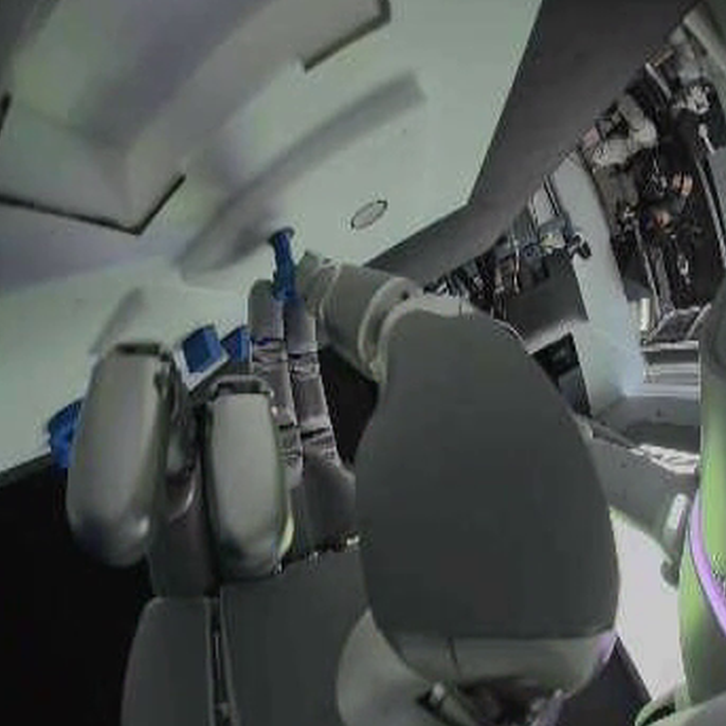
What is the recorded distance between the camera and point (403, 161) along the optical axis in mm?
121

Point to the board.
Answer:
(185, 3)

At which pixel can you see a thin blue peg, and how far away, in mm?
(282, 261), 122 mm

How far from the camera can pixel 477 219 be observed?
0.306 m

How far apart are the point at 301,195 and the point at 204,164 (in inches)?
1.62

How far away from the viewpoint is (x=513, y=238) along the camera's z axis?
123.1 cm

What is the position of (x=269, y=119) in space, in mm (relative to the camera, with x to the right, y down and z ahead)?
(-26, -54, 67)

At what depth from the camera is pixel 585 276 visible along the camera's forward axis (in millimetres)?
2311

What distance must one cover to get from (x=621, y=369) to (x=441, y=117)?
3.439 m

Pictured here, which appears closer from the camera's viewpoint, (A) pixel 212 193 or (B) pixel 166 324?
(A) pixel 212 193

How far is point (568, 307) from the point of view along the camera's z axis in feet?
4.108

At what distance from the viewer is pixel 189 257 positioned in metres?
0.102

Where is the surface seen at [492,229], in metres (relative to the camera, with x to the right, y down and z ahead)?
(0.198, -0.167, 0.400)

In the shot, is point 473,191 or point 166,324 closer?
point 166,324

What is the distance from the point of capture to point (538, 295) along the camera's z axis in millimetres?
1327

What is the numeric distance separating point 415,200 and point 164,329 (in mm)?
160

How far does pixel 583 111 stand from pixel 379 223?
0.170 metres

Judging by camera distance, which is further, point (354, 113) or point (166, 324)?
point (166, 324)

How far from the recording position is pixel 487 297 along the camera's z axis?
0.815 m
